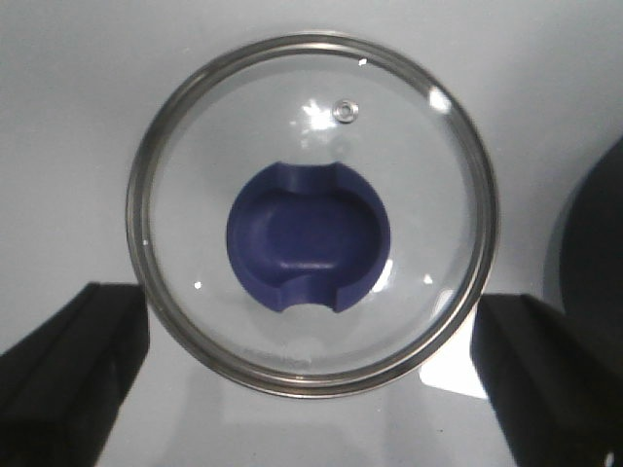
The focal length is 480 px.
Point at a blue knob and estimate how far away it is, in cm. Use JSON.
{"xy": [311, 235], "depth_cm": 18.6}
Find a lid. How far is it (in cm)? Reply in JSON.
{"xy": [311, 213], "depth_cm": 18.6}
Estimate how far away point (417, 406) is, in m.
0.245
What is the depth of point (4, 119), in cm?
23.0
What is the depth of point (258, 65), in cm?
22.6
